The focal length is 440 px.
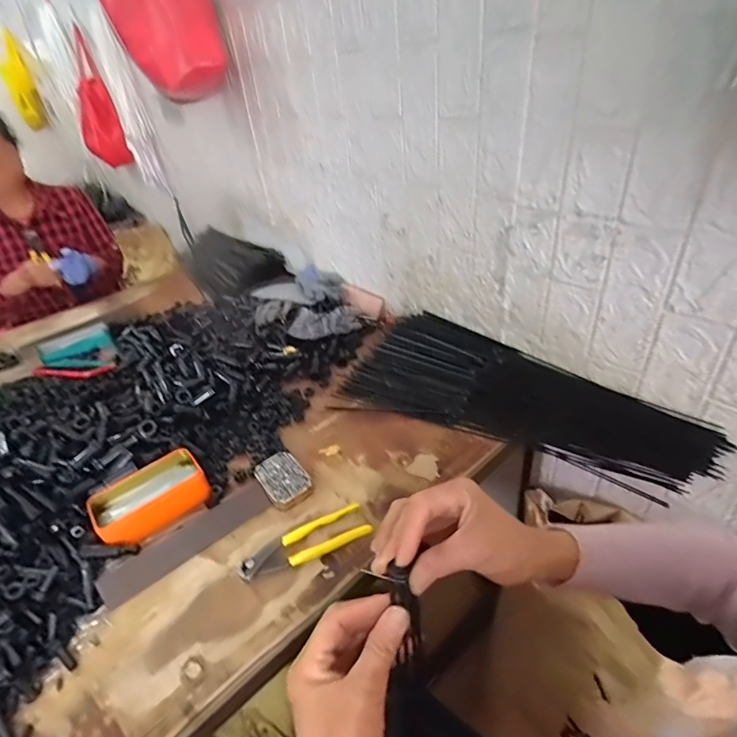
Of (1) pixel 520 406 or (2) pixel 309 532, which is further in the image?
(1) pixel 520 406

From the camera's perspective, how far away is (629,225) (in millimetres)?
524

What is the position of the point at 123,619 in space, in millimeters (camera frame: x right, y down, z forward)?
(-283, 290, 506)

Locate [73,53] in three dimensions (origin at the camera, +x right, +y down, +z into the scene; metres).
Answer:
(-1.110, -1.185, 1.650)

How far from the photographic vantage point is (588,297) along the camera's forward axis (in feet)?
1.99

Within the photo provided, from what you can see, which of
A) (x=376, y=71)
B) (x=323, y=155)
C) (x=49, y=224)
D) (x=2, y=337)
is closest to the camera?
(x=376, y=71)

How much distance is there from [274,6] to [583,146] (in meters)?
0.64

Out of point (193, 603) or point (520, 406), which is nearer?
point (193, 603)

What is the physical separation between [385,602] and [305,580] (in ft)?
0.81

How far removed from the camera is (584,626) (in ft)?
1.93

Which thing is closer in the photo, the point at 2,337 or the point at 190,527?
the point at 190,527

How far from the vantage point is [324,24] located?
2.373 ft

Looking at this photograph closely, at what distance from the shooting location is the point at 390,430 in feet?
2.29

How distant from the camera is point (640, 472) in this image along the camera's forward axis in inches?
23.29

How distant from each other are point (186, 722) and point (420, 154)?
782mm

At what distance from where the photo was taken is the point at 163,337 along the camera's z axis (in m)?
0.97

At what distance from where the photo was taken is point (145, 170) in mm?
1525

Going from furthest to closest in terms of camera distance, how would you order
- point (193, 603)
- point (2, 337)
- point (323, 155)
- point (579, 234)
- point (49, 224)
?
point (49, 224), point (2, 337), point (323, 155), point (579, 234), point (193, 603)

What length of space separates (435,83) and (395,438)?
52.1 centimetres

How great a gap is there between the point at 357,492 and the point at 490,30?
2.013 ft

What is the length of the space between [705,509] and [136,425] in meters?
0.85

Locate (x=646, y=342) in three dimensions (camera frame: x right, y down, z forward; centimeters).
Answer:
(36.6, -3.5, 57.7)

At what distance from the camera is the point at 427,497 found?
323 millimetres
